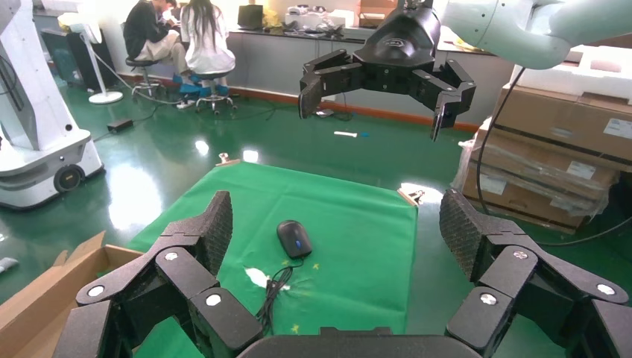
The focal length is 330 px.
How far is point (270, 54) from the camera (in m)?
3.441
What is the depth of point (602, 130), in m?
1.483
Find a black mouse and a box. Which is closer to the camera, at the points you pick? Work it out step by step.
Black mouse: at (291, 230), depth ≈ 67.8 cm
Box: at (577, 126), depth ≈ 152.0 cm
Compare the depths: 67.8 < 152.0
Answer: black mouse
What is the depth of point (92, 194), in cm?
209.9
